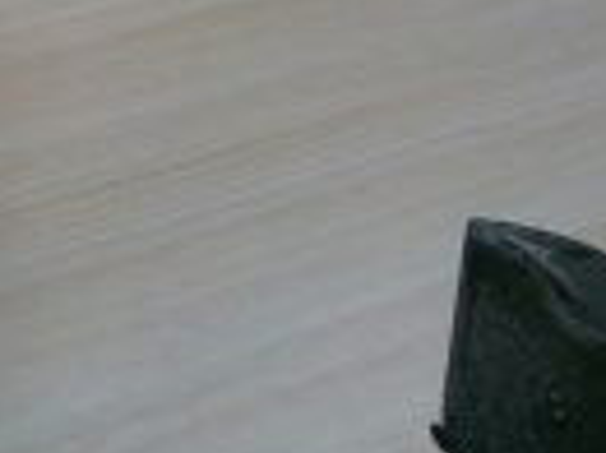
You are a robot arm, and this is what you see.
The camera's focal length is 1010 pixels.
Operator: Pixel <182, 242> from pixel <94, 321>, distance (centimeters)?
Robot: 2.4 centimetres
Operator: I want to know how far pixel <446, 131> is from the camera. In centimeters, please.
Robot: 22.0 centimetres
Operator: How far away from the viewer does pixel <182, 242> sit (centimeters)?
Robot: 18.3 centimetres
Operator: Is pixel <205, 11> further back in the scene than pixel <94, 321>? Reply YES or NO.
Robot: YES
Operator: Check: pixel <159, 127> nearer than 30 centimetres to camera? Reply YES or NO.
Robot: YES
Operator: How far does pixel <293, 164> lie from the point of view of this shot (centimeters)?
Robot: 20.3 centimetres
